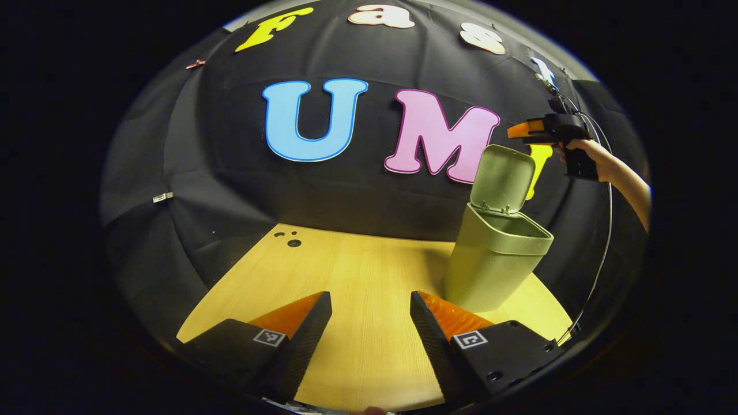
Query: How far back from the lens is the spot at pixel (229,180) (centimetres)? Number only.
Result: 54.5
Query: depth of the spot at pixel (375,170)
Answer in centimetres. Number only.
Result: 54.2
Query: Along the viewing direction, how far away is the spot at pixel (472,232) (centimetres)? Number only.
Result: 35.5
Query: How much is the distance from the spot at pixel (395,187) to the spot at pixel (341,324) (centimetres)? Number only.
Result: 46.2
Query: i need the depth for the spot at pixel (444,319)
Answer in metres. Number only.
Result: 0.095
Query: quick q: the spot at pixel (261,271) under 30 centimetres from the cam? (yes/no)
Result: no
